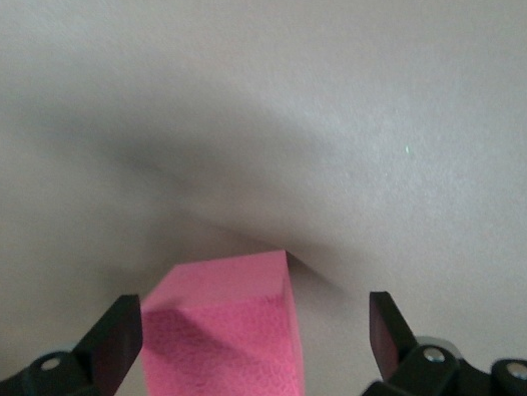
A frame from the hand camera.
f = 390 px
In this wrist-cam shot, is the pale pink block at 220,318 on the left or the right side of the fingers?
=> left
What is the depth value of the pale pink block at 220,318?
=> approx. 146 mm
